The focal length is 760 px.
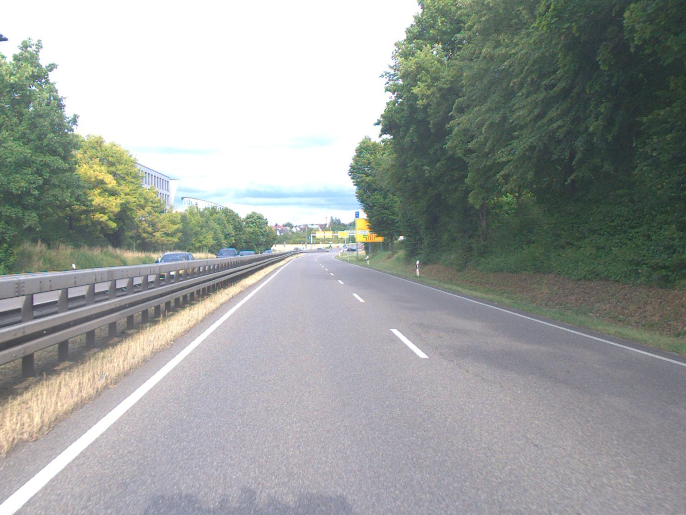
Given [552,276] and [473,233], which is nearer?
[552,276]

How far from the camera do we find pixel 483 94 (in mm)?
33295

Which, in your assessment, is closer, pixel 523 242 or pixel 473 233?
pixel 523 242

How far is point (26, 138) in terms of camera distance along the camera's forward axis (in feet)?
131

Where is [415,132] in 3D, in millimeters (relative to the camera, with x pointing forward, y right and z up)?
(43256, 4081, 6728)

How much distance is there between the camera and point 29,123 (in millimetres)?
39164

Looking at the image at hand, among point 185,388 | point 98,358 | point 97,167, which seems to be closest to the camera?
point 185,388

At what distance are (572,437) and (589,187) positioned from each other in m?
25.2

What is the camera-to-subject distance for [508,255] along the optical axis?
3888 centimetres

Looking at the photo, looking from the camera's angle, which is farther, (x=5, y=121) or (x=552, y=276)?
(x=5, y=121)

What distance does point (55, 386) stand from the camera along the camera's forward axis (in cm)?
800

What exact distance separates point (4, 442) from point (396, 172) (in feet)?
171

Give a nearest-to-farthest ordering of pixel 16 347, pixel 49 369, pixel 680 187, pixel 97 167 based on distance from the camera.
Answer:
pixel 16 347
pixel 49 369
pixel 680 187
pixel 97 167

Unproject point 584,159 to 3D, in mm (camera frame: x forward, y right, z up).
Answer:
(29578, 9200, 3570)

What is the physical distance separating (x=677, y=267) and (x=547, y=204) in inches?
439

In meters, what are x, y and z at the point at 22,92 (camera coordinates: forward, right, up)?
(39.17, -16.71, 8.19)

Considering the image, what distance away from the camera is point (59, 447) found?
19.2 ft

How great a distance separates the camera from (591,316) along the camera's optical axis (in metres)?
19.2

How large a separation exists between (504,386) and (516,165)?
67.5 ft

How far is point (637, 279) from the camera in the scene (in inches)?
923

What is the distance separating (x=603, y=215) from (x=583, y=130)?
3222mm

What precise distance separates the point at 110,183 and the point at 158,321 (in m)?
61.7

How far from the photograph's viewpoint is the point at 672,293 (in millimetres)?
20838
